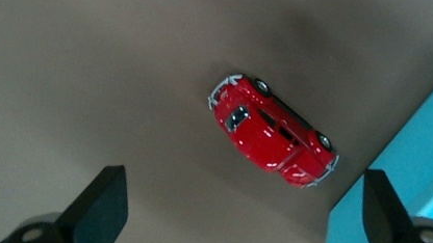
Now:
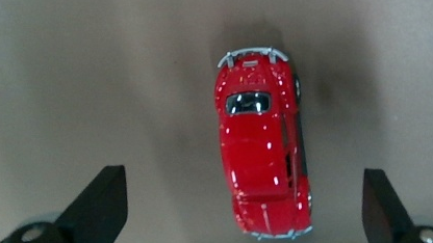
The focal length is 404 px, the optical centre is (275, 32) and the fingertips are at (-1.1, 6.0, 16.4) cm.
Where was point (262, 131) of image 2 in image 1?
[257, 127]
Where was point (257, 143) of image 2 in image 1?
[260, 136]
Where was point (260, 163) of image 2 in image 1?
[271, 145]
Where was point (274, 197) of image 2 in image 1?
[295, 157]
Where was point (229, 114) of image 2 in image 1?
[233, 131]
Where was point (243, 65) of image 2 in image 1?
[221, 98]
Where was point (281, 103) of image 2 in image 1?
[255, 104]
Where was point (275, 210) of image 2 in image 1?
[304, 163]
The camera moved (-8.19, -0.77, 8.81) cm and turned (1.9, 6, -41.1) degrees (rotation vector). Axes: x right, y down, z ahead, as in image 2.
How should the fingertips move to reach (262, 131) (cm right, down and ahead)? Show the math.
Same point in image 1: (257, 127)
Lens distortion: small
With the camera's turn undone = (257, 127) rotated by (-1.9, -6, 41.1) degrees = (153, 91)
Parallax in x = 153 − 262 = -109 px
Pixels from centre = 153 − 275 = -122 px
Depth = (focal length × move right − pixels from centre × move ahead) / parallax = (404 × (-8.19) − (-122) × 8.81) / (-109) = (-3308.76 − (-1074.82)) / (-109) = -2233.94 / (-109) = 20.5 cm
Right of the camera = (x − centre x) × depth / focal length = (262 − 275) × 20.5 / 404 = -0.7 cm
Down from the camera = (y − centre y) × depth / focal length = (131 − 32) × 20.5 / 404 = 5.0 cm
Offset = (right, down, depth) − fingertips = (-0.7, 5.0, 20.5) − (-1.1, 6.0, 16.4) = (0.4, -1.0, 4.1) cm
Between the fingers? no
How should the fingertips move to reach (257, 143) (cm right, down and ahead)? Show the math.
Same point in image 1: (260, 136)
Lens distortion: small
With the camera's turn undone = (260, 136) rotated by (-1.9, -6, 41.1) degrees = (149, 100)
Parallax in x = 149 − 257 = -108 px
Pixels from centre = 149 − 275 = -126 px
Depth = (focal length × move right − pixels from centre × move ahead) / parallax = (404 × (-8.19) − (-126) × 8.81) / (-108) = (-3308.76 − (-1110.06)) / (-108) = -2198.7 / (-108) = 20.4 cm
Right of the camera = (x − centre x) × depth / focal length = (257 − 275) × 20.4 / 404 = -0.9 cm
Down from the camera = (y − centre y) × depth / focal length = (143 − 32) × 20.4 / 404 = 5.6 cm
Offset = (right, down, depth) − fingertips = (-0.9, 5.6, 20.4) − (-1.1, 6.0, 16.4) = (0.2, -0.4, 4.0) cm
Between the fingers? no
